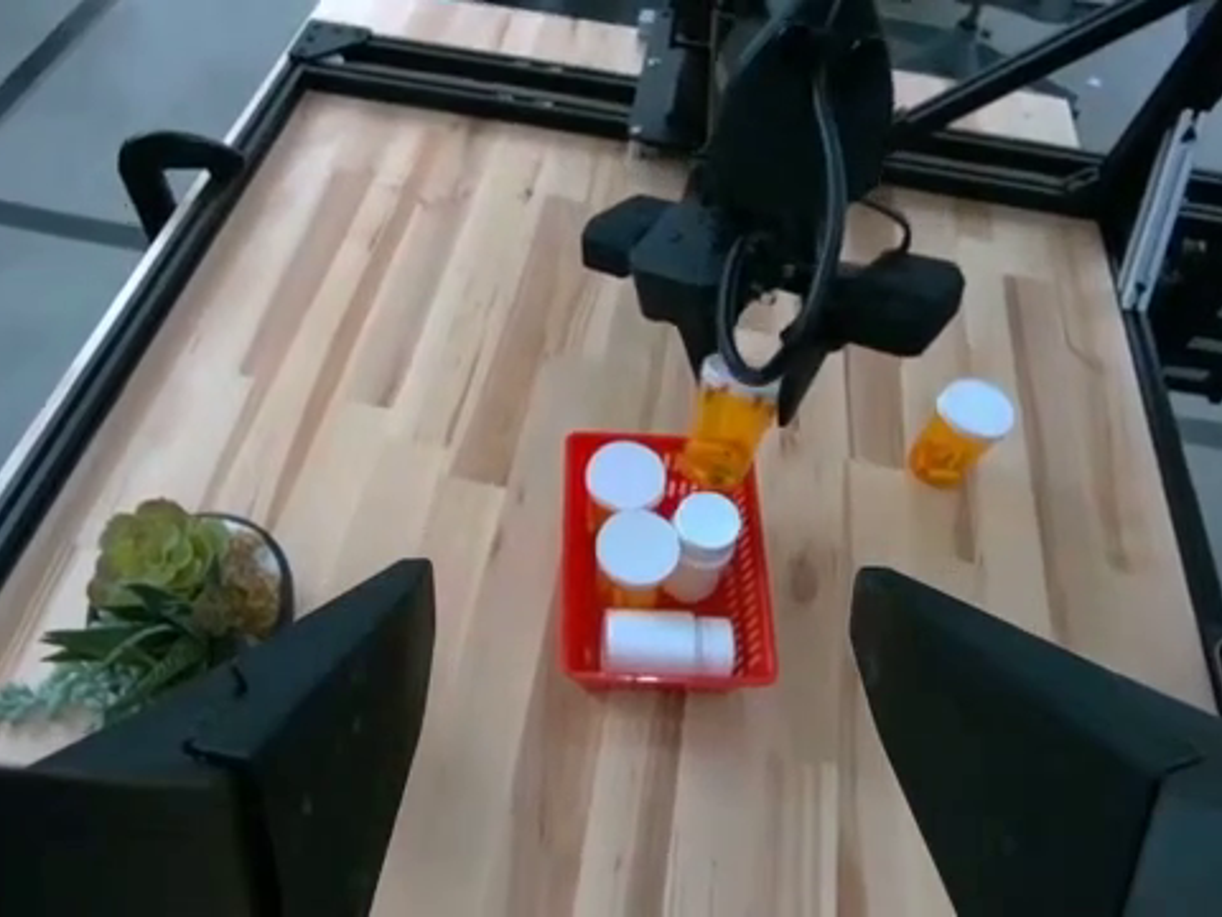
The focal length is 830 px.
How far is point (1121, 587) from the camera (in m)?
0.53
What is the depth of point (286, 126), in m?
0.73
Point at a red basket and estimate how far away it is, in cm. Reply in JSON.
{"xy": [742, 602], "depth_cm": 47.3}
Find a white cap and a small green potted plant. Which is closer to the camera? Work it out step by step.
White cap: at (973, 406), depth ≈ 52.1 cm
Small green potted plant: at (194, 576), depth ≈ 41.1 cm
Depths: 41.1 < 52.1
Closer to the camera: small green potted plant
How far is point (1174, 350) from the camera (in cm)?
82.9
